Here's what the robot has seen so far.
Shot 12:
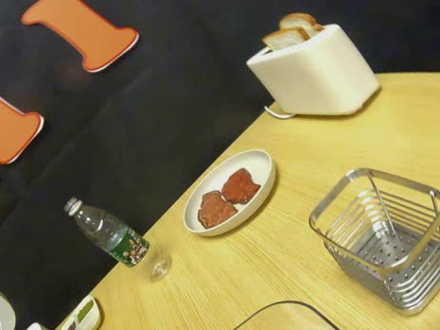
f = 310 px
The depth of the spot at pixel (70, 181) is 637 mm.
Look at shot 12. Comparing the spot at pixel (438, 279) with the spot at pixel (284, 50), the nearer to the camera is the spot at pixel (438, 279).
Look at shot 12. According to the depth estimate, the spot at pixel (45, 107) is 590 mm from the camera.
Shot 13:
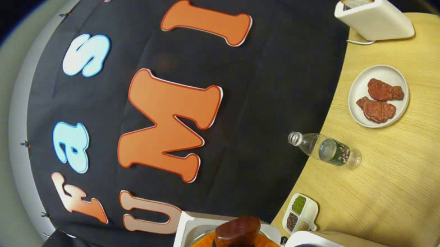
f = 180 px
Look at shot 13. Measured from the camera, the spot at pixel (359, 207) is 288 mm away.
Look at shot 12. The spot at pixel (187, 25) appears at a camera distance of 684 mm.
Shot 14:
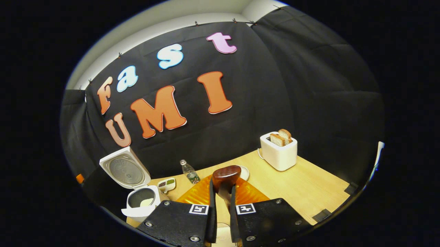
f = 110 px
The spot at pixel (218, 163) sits 756 mm from the camera.
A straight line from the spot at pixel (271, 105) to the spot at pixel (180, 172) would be 892 mm long.
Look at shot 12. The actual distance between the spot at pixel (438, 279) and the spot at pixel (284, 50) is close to 411 mm.
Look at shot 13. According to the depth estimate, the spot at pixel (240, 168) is 600 mm from the camera.
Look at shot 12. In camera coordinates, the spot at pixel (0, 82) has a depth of 534 mm.
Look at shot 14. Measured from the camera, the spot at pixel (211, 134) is 703 mm away.
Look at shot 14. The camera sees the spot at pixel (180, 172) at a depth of 741 mm.
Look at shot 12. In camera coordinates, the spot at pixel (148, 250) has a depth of 476 mm.
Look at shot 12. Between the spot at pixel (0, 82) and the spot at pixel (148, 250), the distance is 549 mm.
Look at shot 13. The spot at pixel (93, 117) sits 527 mm from the camera.
